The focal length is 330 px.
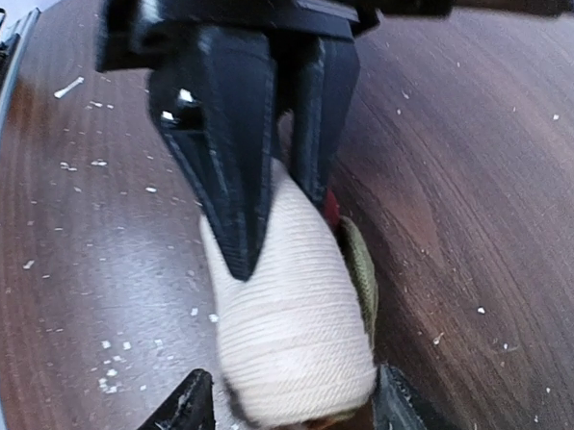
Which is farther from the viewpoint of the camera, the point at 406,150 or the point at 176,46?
the point at 406,150

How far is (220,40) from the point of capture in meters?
0.073

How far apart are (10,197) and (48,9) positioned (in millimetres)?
447

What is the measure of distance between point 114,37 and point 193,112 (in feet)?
0.124

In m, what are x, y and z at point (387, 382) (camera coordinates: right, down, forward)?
(0.028, 0.047, 0.081)

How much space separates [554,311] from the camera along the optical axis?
0.118m

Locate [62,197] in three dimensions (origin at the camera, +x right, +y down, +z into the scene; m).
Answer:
(-0.151, -0.011, 0.184)

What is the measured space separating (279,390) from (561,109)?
249mm

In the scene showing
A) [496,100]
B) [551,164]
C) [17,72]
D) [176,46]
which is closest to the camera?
[176,46]

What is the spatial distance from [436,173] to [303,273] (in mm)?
106

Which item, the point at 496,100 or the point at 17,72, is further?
the point at 17,72

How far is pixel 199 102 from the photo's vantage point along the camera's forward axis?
8.1cm

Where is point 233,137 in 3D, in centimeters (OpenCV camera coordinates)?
(-1.4, -2.1, 8.5)

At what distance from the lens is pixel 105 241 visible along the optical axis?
0.165 m

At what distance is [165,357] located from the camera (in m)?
0.135

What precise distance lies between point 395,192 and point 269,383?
0.112 metres

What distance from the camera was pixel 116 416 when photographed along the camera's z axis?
12.3cm

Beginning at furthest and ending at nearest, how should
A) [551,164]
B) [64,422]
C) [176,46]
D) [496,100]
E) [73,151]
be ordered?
[73,151] → [496,100] → [551,164] → [64,422] → [176,46]

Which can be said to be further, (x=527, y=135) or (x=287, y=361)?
(x=527, y=135)

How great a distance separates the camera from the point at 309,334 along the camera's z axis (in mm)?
81

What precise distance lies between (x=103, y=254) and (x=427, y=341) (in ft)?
0.556

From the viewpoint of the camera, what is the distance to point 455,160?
160 millimetres

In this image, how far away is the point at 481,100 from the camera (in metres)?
0.176
